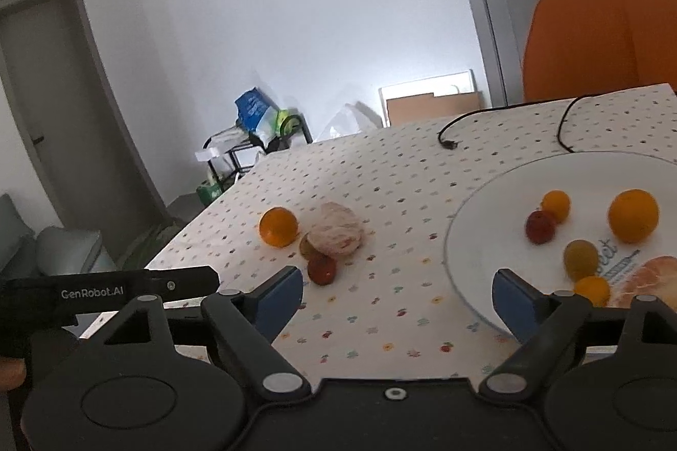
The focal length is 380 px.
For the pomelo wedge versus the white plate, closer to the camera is the pomelo wedge.
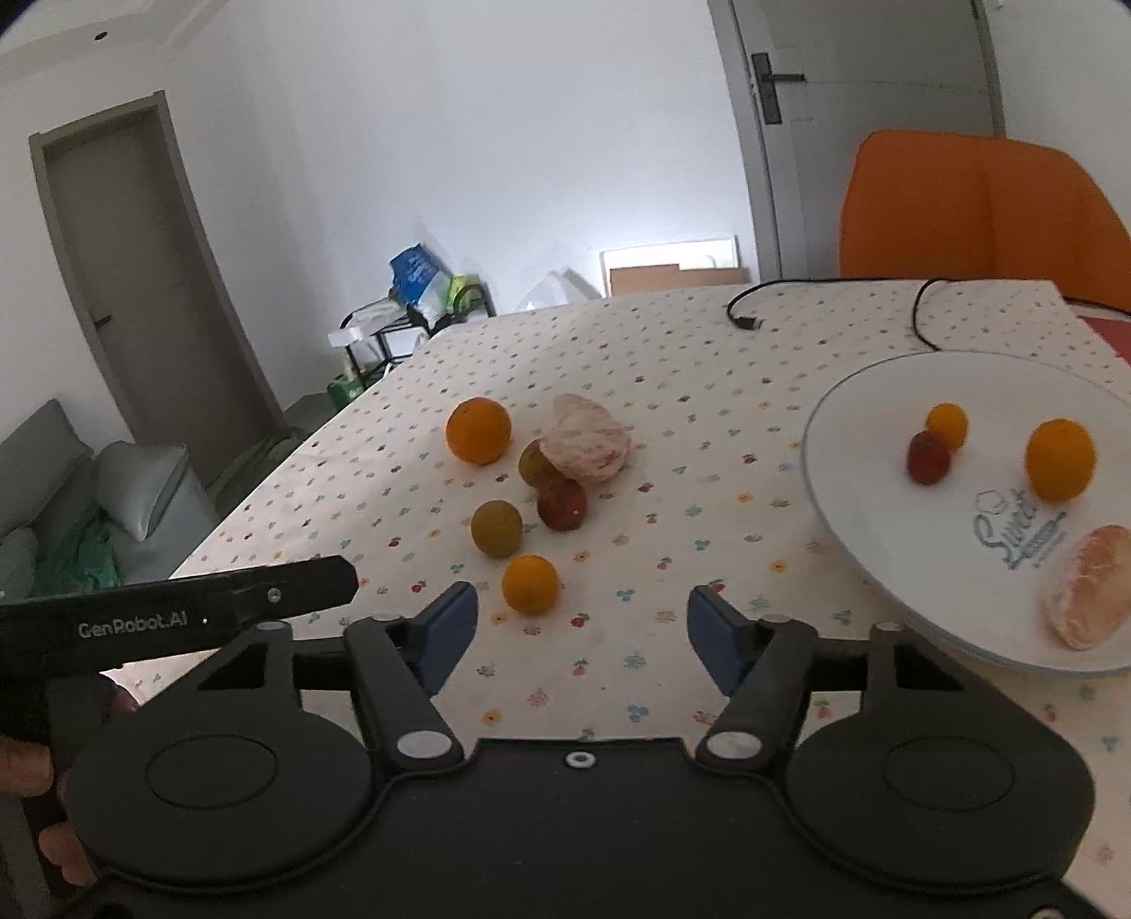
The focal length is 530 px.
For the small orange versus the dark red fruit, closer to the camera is the small orange.
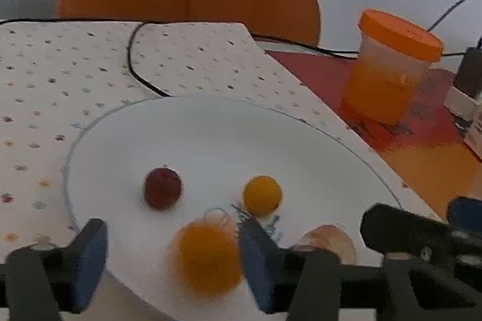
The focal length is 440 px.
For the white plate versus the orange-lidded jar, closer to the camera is the white plate.
